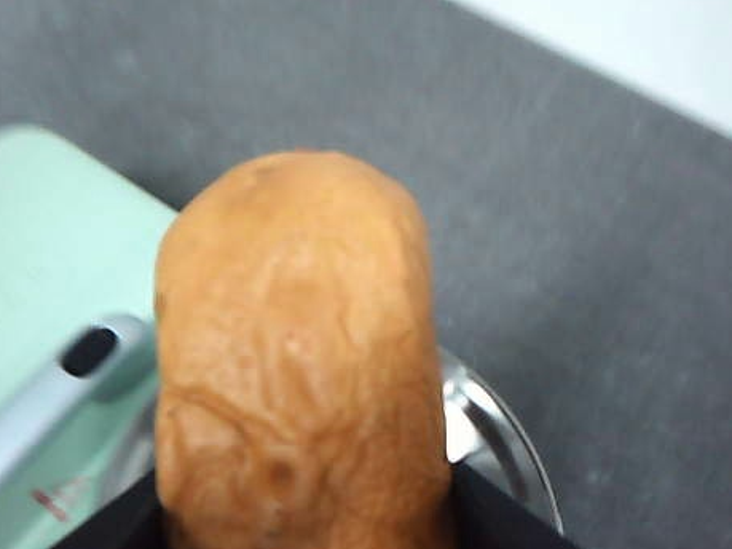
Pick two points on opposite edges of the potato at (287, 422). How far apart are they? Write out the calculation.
Physical span ~ 4.4 cm
Edge pixels: (155, 431), (443, 413)
Apparent span = sqrt((443 - 155)**2 + (431 - 413)**2) = 289 px
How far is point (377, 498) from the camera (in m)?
0.100
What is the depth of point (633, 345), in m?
0.423
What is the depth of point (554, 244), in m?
0.451
